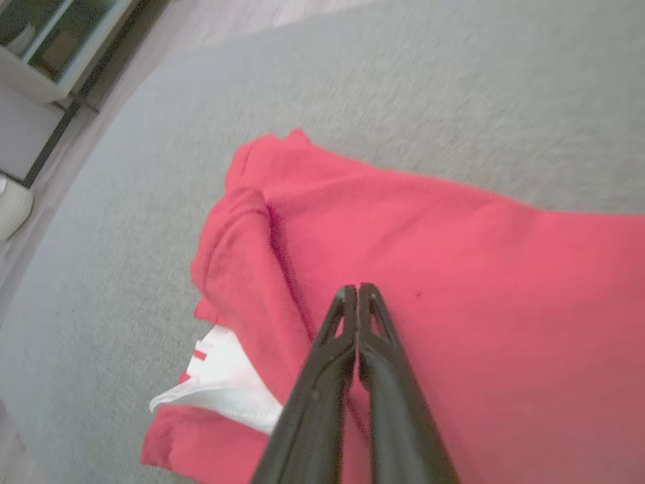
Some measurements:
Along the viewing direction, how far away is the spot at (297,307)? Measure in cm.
Its depth is about 12.7 cm.
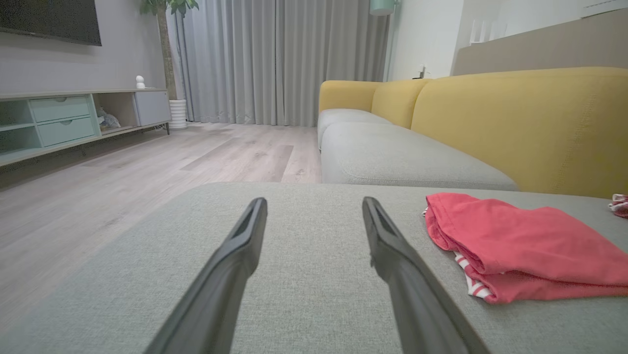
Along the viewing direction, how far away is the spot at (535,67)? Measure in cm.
Its depth is about 103.7 cm.
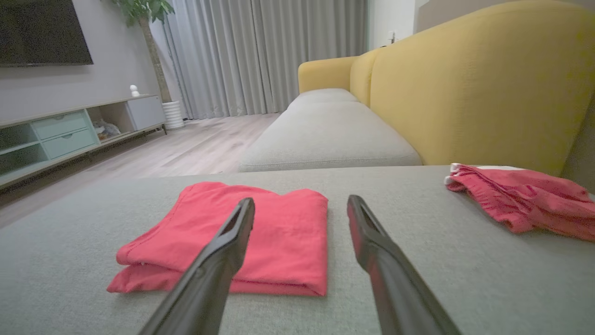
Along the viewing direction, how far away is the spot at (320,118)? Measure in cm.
Its depth is about 98.4 cm.
